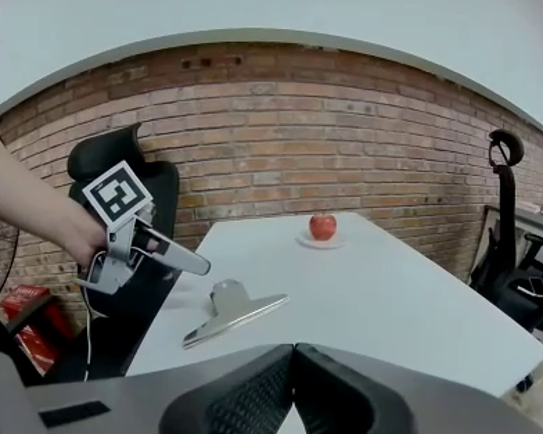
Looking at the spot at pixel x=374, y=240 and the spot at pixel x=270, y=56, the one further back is the spot at pixel x=270, y=56.
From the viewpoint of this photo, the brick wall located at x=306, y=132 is 84 cm away.
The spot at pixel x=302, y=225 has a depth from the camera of 76 cm.
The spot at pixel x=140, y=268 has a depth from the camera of 29 cm.
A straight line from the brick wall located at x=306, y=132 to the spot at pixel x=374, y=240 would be 52 cm long.
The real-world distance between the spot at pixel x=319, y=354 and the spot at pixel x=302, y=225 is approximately 69 cm.
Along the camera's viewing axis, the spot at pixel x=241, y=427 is 6 cm out.
